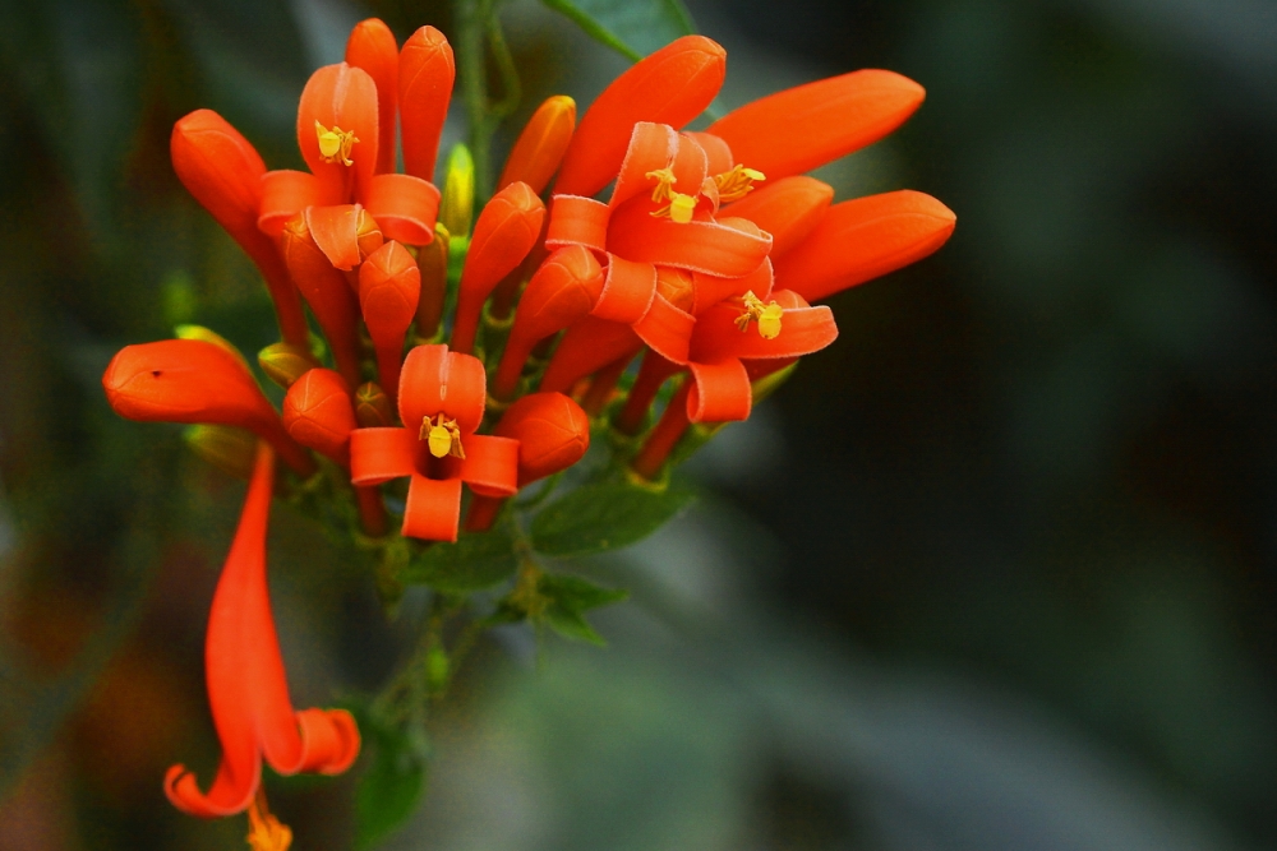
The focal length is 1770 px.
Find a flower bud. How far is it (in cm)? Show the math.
Location: (494, 254)
Edges: (452, 347), (526, 184)
Span in pixels = √((526 - 452)² + (347 - 184)²) = 179 px
Physical span ≈ 2.5 cm
Depth = focal length × physical span / span in pixels = 1770 × 2.5 / 179 = 24.7 cm
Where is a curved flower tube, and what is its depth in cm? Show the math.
Location: (257, 681)
Edges: (261, 444), (268, 846)
Span in pixels = √((268 - 261)² + (846 - 444)²) = 402 px
Physical span ≈ 5.6 cm
Depth = focal length × physical span / span in pixels = 1770 × 5.6 / 402 = 24.7 cm
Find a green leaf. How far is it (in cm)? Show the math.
Location: (604, 518)
Edges: (533, 535), (692, 496)
Span in pixels = √((692 - 533)² + (535 - 496)²) = 164 px
Physical span ≈ 2.5 cm
Depth = focal length × physical span / span in pixels = 1770 × 2.5 / 164 = 27.0 cm
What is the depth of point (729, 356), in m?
0.25
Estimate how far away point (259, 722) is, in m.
0.24
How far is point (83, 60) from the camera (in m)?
0.30
